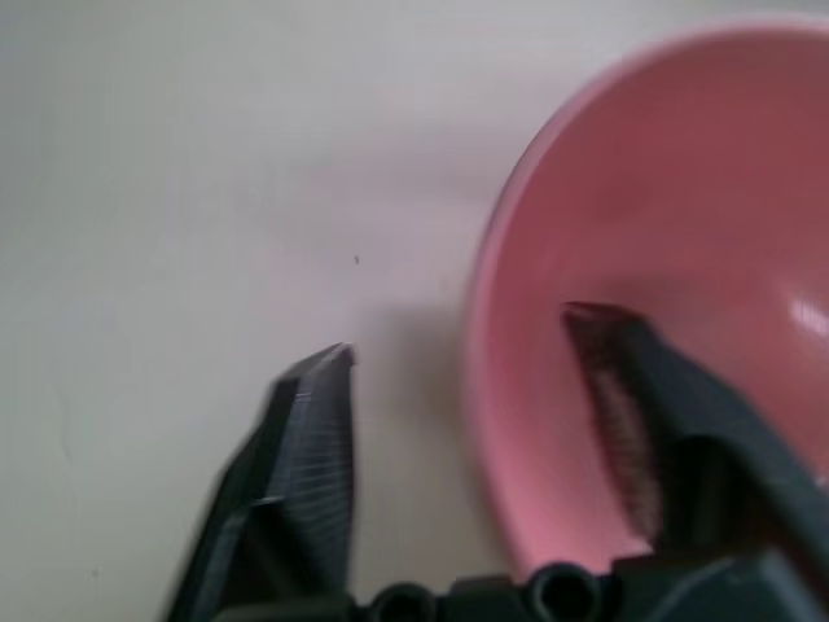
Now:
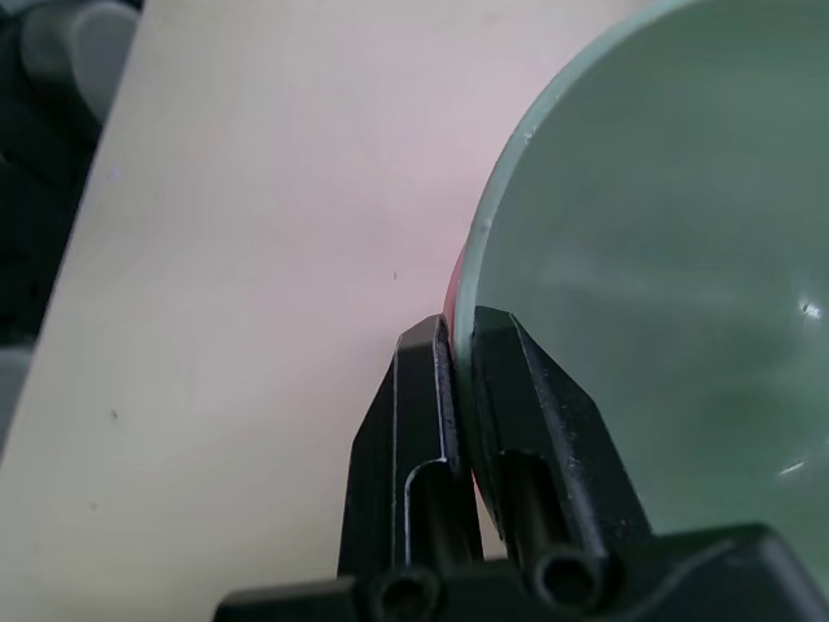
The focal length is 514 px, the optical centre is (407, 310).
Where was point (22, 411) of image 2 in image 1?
out of view
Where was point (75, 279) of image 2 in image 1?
out of view
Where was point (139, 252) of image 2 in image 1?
out of view
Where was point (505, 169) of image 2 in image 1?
moved
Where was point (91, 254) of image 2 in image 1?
out of view
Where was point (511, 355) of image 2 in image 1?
on the gripper
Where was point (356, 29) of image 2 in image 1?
out of view
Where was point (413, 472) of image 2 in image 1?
on the gripper
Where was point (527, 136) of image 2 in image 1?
moved
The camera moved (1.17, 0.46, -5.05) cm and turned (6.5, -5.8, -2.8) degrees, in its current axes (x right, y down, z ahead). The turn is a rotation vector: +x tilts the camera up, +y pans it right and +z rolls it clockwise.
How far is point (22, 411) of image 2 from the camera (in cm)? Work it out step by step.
Match in image 1: out of view, so can't triangulate
Depth ≈ 15.2 cm
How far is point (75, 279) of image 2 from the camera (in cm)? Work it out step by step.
Match in image 1: out of view, so can't triangulate
Depth ≈ 15.9 cm
